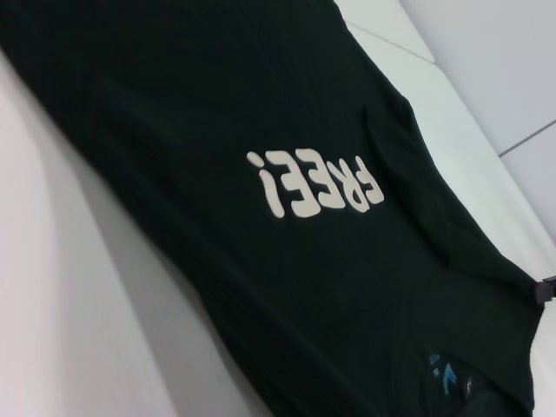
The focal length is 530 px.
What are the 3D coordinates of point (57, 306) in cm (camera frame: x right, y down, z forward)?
(-8.1, 3.6, 20.3)

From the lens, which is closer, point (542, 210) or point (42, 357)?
point (42, 357)

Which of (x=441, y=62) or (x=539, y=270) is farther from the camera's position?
(x=441, y=62)

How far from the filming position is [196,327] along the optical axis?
0.245 meters

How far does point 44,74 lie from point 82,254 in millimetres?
92

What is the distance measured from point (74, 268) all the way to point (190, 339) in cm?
6.0

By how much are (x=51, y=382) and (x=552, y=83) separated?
89.6 centimetres

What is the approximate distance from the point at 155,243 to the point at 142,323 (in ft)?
0.140

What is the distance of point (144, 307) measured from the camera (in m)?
0.230

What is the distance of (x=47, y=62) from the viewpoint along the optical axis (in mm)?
253

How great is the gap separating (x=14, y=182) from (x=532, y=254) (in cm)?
68.3

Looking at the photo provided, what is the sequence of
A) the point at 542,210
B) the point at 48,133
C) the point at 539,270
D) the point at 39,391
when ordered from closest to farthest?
the point at 39,391 → the point at 48,133 → the point at 539,270 → the point at 542,210

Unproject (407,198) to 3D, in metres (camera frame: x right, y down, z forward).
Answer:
(0.116, -0.011, 0.455)

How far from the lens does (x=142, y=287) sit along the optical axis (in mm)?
235

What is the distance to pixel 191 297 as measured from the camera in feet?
0.827

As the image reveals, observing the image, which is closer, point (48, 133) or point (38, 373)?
point (38, 373)

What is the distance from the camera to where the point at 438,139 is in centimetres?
70.2

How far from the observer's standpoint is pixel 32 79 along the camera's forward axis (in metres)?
0.250

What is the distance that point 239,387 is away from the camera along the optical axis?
0.244 m

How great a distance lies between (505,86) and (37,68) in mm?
835

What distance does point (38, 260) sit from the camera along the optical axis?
0.682 ft

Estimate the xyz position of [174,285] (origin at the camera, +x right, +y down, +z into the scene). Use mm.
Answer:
(-46, 35, 249)

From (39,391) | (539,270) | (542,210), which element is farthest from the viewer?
(542,210)
